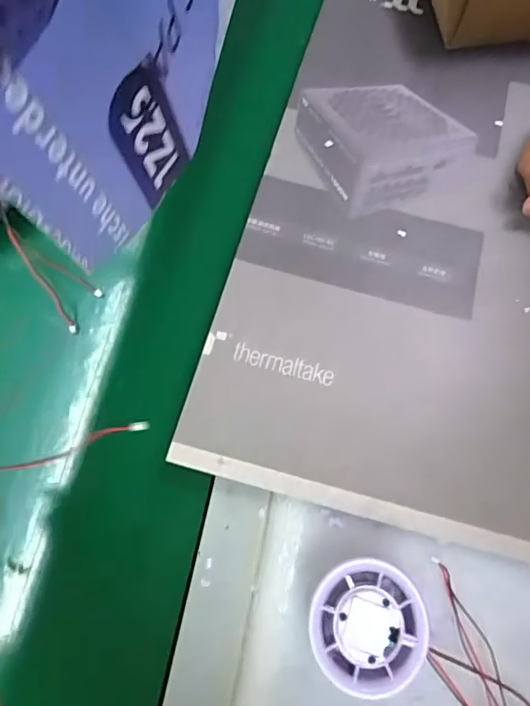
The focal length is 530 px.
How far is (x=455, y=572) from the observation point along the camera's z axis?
0.323 m

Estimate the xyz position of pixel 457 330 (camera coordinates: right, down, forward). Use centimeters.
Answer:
(13.2, -1.7, 35.4)

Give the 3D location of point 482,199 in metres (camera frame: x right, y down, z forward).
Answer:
(0.164, -0.116, 0.374)

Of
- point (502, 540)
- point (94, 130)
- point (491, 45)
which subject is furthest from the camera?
point (491, 45)

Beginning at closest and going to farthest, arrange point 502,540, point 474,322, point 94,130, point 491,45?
point 94,130 < point 502,540 < point 474,322 < point 491,45

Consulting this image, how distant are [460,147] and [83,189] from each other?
354mm

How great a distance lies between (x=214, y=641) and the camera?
335 mm

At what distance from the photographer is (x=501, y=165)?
0.376 meters

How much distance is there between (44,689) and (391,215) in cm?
36.1

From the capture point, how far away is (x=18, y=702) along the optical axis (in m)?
0.337

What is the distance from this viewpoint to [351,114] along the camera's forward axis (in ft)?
1.293

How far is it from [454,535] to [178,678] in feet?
0.576

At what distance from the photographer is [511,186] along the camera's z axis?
37.4 centimetres

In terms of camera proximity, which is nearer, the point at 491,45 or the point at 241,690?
the point at 241,690

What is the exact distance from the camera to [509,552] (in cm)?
32.0

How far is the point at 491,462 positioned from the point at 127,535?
0.756 feet

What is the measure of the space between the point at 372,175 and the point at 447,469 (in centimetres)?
21.4

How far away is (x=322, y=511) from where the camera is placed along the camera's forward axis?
33.7 cm

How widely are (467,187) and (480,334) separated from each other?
116mm

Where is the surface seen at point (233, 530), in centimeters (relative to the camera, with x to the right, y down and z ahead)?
(-1.7, 10.5, 34.7)

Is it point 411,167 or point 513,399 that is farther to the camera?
point 411,167

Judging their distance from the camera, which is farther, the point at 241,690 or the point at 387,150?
the point at 387,150

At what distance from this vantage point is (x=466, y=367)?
0.349 metres
